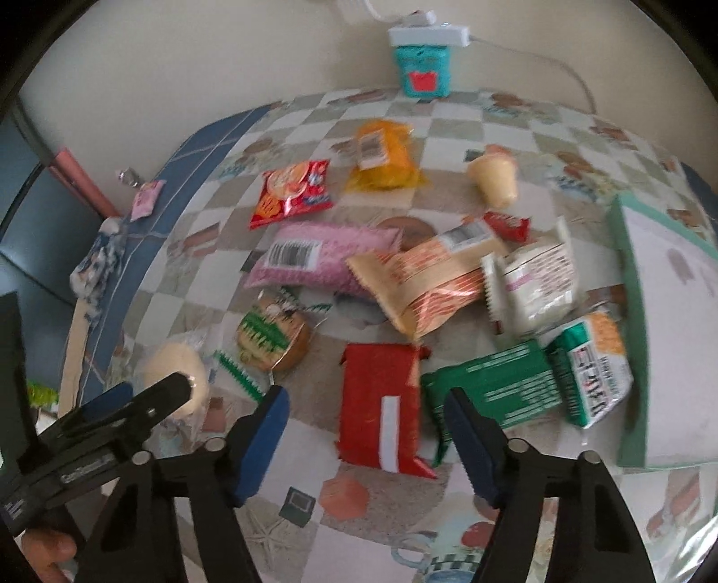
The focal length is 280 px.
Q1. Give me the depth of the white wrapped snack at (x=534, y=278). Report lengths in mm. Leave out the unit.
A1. 136

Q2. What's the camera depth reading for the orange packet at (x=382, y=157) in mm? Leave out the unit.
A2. 201

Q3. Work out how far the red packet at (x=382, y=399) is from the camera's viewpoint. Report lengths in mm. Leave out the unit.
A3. 137

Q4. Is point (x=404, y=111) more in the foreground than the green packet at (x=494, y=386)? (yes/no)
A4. no

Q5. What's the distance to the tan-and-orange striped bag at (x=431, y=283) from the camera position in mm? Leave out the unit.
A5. 140

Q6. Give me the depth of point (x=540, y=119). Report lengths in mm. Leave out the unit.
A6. 252

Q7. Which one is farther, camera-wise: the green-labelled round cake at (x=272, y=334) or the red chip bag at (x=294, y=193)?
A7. red chip bag

